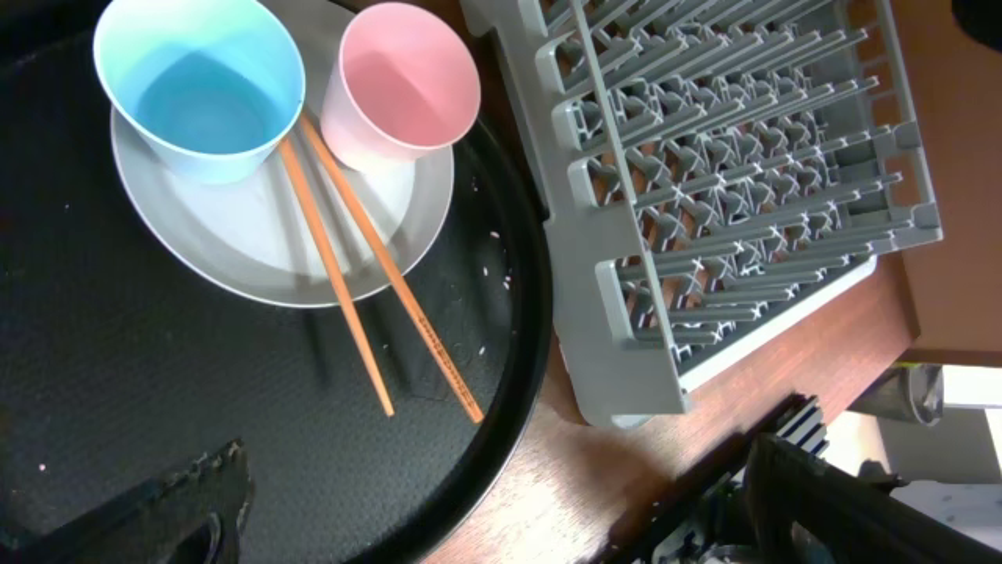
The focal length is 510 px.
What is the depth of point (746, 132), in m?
0.543
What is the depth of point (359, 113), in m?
0.242
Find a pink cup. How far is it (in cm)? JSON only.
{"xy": [401, 99], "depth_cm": 31.7}
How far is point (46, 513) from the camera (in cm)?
23.6
